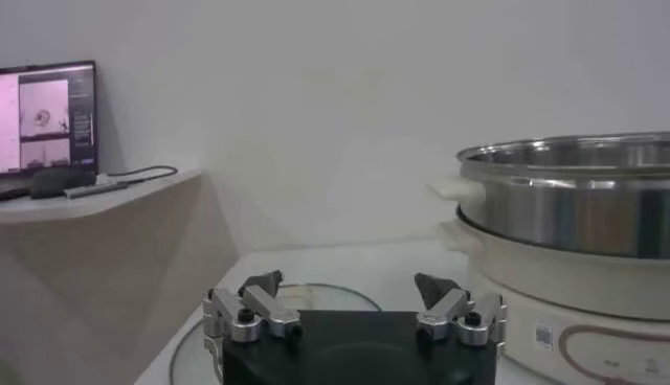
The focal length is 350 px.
> At what distance from the camera does the spot at (286,221) appear? Give it in inches.
Around 30.8 inches
> Checking: how far is the spot at (220,53) from my camera right now? Give it in inches.
Around 28.2 inches
> How much is the distance from the spot at (146,37) to the spot at (378,68)? Give it in inches.
Around 19.4 inches
> What's the length of the vector from the spot at (286,221) to the spot at (309,102)? Give it in inches.
Around 10.5 inches
